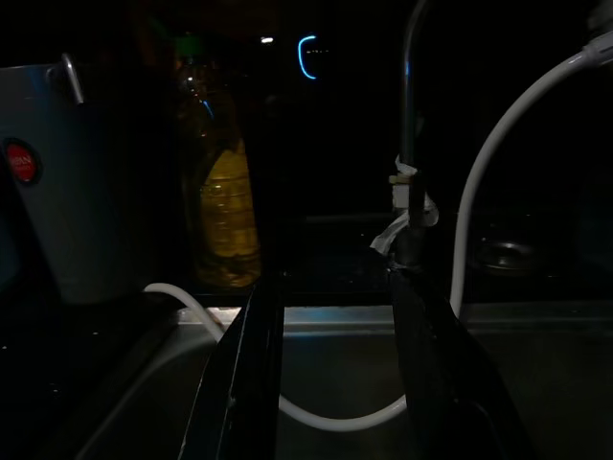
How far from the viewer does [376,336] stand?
0.39 m

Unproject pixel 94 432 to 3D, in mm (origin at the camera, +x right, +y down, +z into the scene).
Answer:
(-164, 165, 298)

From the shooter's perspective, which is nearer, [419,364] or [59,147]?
[419,364]

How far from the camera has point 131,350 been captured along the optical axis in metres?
0.37

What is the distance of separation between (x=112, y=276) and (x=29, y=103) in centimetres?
18.6

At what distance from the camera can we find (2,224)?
1.603ft

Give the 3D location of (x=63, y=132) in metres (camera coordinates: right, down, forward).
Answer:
(-0.232, -0.082, 0.370)

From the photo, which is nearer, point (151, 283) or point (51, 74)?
point (51, 74)

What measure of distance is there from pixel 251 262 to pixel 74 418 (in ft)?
0.72

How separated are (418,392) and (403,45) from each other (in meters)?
0.35

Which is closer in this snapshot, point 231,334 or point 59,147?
point 231,334

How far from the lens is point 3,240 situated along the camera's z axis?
1.609ft

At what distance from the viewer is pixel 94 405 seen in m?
0.31

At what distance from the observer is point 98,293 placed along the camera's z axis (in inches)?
16.63

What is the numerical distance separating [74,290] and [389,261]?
0.35 metres

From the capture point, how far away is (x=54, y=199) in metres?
0.39

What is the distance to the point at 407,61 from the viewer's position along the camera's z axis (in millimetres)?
364

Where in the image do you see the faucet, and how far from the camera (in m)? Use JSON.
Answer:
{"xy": [410, 145], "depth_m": 0.390}
